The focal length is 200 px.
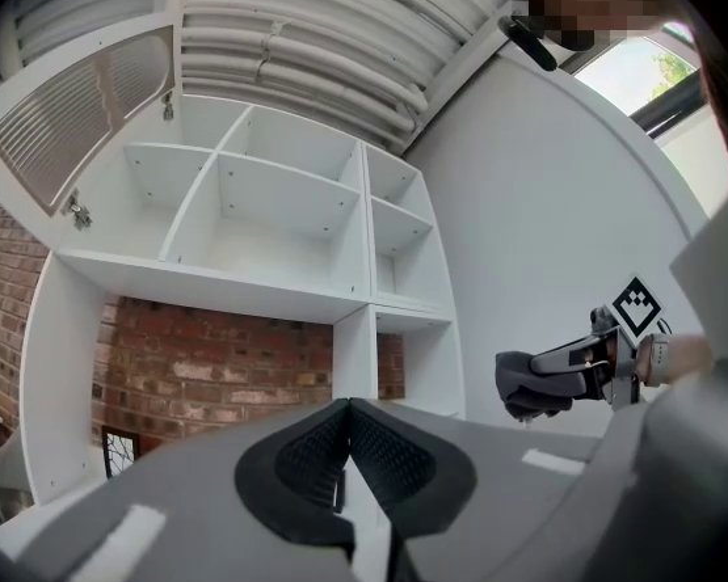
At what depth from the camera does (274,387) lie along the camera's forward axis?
1.711 feet

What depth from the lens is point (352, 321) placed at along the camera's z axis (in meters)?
0.483

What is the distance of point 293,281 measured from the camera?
0.595 m

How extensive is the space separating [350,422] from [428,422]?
45 mm

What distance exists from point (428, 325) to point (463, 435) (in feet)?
1.774

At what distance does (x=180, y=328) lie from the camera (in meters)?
0.435

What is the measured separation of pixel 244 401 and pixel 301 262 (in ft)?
1.526

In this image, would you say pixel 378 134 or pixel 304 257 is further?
pixel 378 134

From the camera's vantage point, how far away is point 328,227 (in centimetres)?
64.8

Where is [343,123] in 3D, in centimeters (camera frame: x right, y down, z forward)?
(-12.7, -114.3, 113.6)

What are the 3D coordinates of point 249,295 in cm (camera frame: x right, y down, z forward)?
(-22.9, 0.7, 36.2)

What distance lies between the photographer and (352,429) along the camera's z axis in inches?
3.74

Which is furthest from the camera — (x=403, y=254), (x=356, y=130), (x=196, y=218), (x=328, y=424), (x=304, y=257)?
(x=356, y=130)

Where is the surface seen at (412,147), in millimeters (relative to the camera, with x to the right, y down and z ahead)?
(405, -1177, 1430)

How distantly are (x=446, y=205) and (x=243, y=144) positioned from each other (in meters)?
1.030

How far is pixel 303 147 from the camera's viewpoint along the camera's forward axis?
2.098 feet

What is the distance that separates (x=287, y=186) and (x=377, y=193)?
1.561 ft

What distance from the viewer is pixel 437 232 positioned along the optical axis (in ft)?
2.205

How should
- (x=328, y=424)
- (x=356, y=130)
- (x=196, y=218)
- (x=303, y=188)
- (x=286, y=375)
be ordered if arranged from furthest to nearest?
(x=356, y=130) → (x=286, y=375) → (x=303, y=188) → (x=196, y=218) → (x=328, y=424)

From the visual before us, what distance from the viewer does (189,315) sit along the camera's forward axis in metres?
0.459

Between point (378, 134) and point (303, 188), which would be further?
point (378, 134)

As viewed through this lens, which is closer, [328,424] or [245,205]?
[328,424]

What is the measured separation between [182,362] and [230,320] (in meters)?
0.187
